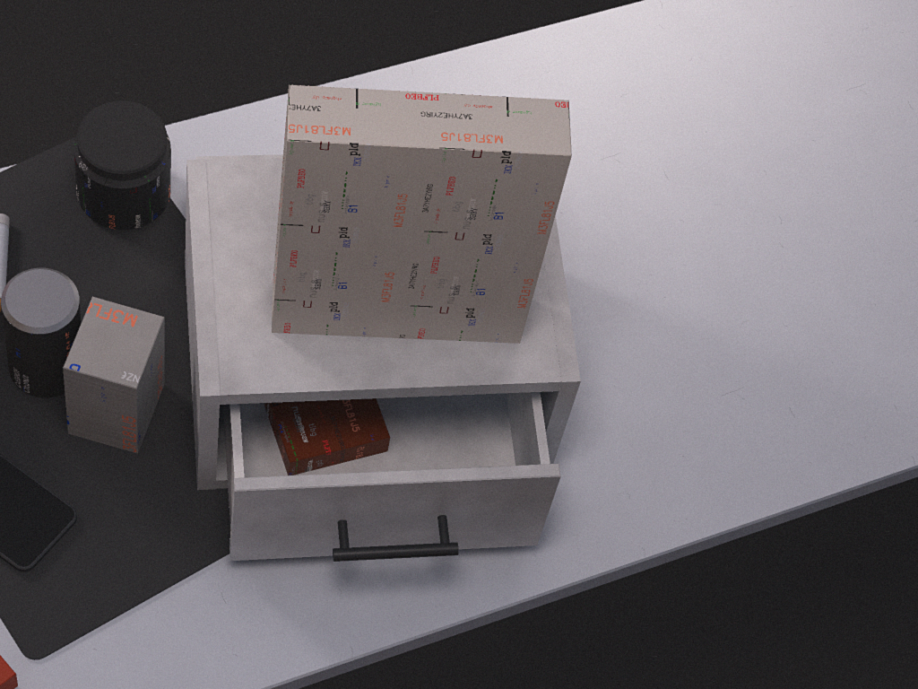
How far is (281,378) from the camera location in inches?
71.89

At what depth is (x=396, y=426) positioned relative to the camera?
1989mm

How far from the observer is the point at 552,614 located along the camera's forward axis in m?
2.731

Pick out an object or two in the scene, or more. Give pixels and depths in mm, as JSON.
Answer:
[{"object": "can", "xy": [39, 329], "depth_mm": 1881}]

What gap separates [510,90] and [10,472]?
2.097 feet

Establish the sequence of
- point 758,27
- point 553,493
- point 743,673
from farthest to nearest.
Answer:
1. point 743,673
2. point 758,27
3. point 553,493

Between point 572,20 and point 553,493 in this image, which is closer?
point 553,493

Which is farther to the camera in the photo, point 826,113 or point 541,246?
point 826,113

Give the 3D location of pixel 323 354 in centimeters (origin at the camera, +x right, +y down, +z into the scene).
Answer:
(-11.2, 0.9, 184.2)

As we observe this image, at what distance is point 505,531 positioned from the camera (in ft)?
6.282

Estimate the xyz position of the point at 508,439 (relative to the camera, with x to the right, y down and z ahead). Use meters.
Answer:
(0.045, 0.085, 1.996)

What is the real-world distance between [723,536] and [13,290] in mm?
664

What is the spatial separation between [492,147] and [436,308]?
0.741 feet

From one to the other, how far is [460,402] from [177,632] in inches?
12.97

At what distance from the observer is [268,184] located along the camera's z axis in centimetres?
192.0

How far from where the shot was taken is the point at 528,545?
6.385 feet

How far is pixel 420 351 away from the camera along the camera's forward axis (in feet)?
6.083

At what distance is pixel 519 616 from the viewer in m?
2.724
